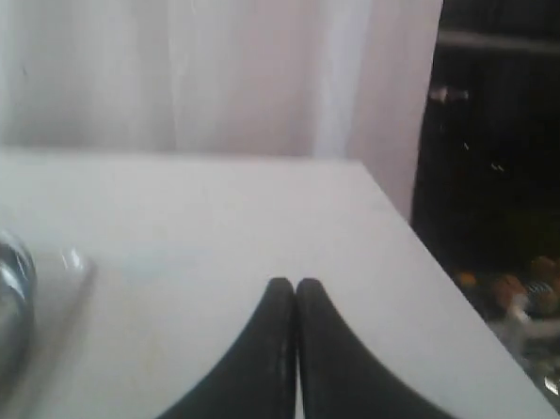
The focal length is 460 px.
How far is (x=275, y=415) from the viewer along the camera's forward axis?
0.208 feet

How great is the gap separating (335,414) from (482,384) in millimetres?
358

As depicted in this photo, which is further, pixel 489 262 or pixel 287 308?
pixel 489 262

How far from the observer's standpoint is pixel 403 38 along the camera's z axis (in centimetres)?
74.9

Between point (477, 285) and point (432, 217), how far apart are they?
274 millimetres

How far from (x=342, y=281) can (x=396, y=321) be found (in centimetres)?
7.1

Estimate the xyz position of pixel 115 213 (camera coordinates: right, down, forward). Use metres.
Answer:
(-0.201, 0.005, 0.573)

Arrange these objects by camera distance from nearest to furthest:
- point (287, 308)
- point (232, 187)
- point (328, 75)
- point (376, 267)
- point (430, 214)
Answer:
1. point (287, 308)
2. point (376, 267)
3. point (232, 187)
4. point (328, 75)
5. point (430, 214)

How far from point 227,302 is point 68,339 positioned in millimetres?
135

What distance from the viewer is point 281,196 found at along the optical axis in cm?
64.3

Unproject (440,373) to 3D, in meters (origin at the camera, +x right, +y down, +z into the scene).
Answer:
(0.128, 0.131, 0.377)

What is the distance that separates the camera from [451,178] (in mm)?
1555

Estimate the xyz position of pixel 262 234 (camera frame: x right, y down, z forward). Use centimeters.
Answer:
(-2.1, 2.9, 55.0)

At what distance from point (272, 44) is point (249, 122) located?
13.1 centimetres

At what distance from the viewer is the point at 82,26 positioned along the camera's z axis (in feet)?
2.230

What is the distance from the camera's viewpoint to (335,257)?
0.515 m

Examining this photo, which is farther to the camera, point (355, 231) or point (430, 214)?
point (430, 214)

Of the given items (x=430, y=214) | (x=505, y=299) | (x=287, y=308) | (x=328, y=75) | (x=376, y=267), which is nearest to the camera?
(x=287, y=308)

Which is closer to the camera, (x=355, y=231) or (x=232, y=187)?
(x=355, y=231)

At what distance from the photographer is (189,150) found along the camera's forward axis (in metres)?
0.782

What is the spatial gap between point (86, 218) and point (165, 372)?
26.6 centimetres

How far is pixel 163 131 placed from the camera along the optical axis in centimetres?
76.3

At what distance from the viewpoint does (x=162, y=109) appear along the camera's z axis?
0.747 meters
